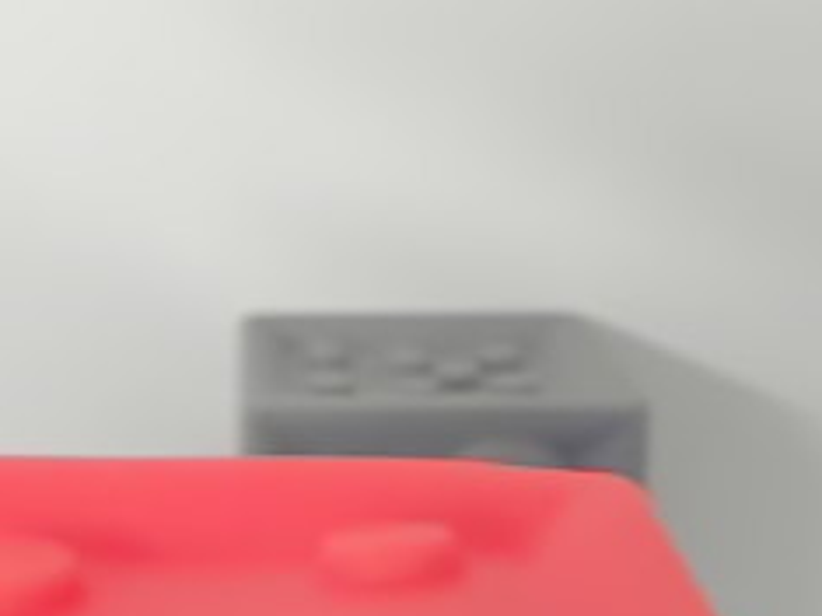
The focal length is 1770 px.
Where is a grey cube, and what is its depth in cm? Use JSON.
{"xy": [526, 390], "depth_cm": 24.6}
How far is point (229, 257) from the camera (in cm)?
27.8
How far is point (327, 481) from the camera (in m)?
0.102
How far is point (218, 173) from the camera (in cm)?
27.4
